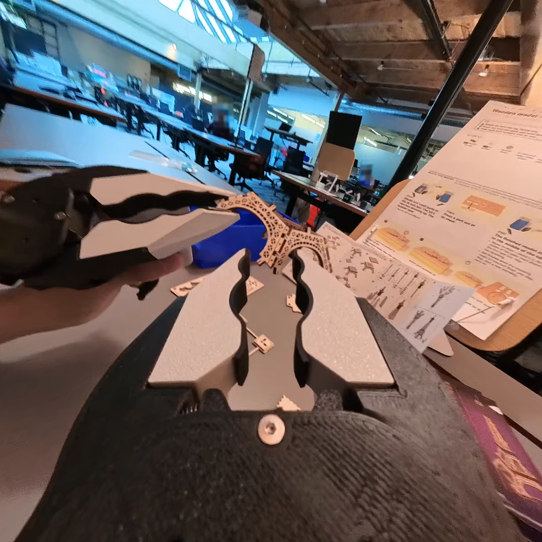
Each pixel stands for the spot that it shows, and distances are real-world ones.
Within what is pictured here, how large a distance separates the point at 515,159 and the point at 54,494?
2.212 feet

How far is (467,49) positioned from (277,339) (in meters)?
0.94

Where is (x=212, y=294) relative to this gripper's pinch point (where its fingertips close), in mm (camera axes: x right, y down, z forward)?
(-24, 24, -59)

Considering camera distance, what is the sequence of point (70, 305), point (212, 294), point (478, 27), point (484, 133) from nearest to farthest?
point (212, 294), point (70, 305), point (484, 133), point (478, 27)

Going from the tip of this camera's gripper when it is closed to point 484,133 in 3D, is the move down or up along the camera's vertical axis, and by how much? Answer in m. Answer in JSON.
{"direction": "up", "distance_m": 0.274}

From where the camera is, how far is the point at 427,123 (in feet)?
2.32

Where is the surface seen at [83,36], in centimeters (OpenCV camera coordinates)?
(-363.1, -453.9, 440.8)

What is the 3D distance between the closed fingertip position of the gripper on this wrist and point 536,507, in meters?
0.40

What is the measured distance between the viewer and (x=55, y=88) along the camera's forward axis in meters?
2.26

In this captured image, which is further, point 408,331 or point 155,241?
point 408,331

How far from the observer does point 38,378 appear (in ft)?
0.73

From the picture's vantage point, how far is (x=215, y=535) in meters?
0.04

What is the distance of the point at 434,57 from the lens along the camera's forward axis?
422.0 centimetres

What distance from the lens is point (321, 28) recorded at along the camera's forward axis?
4834mm

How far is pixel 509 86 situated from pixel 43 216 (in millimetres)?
7115

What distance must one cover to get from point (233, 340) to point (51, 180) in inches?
7.29

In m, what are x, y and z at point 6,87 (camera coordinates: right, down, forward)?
(-2.131, -1.476, 1.831)

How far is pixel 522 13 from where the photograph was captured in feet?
7.58

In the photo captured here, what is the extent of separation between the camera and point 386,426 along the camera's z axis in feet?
0.17

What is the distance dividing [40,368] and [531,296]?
642 mm

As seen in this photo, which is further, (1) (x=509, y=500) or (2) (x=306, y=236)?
(1) (x=509, y=500)

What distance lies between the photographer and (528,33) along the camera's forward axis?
2.46m

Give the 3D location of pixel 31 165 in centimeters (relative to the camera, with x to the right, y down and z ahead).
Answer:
(-61.8, -27.2, 58.7)

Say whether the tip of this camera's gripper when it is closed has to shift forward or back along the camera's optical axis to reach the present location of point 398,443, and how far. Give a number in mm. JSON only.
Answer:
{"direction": "back", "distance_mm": 105}

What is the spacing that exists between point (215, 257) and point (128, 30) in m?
6.90

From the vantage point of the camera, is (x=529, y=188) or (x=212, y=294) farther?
(x=529, y=188)

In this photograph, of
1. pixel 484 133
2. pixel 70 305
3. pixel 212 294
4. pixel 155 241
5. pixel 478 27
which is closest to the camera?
pixel 212 294
